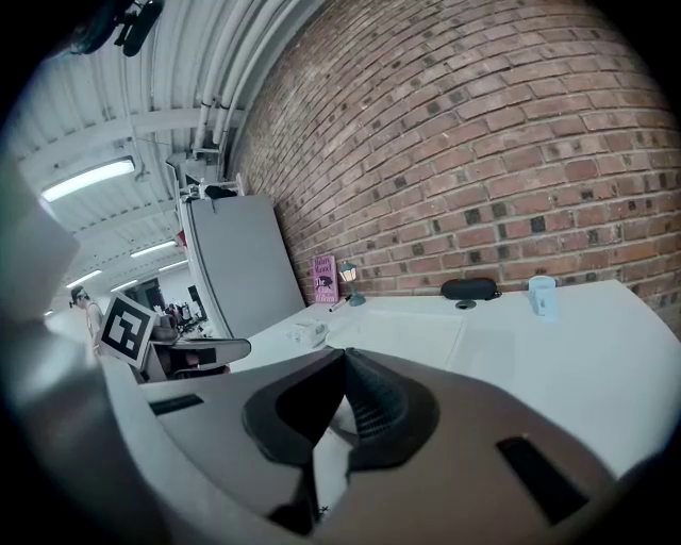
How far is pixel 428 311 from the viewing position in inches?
17.27

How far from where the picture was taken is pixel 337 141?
0.582 meters

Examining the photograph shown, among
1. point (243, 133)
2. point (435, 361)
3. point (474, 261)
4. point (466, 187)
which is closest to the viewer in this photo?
point (435, 361)

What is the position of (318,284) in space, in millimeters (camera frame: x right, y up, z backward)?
(-135, -73, -858)

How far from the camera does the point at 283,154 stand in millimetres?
854

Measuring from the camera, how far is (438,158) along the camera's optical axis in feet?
1.240

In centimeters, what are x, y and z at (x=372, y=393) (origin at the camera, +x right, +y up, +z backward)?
(1.6, -6.5, -7.3)

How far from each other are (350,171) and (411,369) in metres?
0.694

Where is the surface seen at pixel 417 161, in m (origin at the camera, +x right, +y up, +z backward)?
(0.232, 0.346, -0.423)

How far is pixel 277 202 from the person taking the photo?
3.479 feet

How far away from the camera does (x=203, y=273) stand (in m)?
0.668

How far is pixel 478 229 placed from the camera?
1.226 ft

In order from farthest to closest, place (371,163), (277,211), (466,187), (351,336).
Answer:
1. (277,211)
2. (371,163)
3. (466,187)
4. (351,336)

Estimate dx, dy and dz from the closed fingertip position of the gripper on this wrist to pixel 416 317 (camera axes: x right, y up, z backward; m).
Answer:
(0.150, -0.038, -0.187)

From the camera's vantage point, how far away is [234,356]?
6.73 inches

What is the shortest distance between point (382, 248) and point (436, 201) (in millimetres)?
260

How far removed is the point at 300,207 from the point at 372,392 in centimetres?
96.2

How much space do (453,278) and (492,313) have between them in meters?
0.181

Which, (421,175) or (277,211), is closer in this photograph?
(421,175)

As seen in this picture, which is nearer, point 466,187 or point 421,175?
point 466,187

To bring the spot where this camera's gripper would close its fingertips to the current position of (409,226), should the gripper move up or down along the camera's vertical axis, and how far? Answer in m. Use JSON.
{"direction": "up", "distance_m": 0.207}

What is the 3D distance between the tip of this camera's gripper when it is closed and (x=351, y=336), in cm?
21.8

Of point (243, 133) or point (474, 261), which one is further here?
point (243, 133)

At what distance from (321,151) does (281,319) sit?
956 millimetres

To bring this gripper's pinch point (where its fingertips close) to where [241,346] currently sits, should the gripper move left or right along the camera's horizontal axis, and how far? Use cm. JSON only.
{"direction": "left", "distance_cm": 13.0}

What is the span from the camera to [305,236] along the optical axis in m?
0.936

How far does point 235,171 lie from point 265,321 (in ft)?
6.172
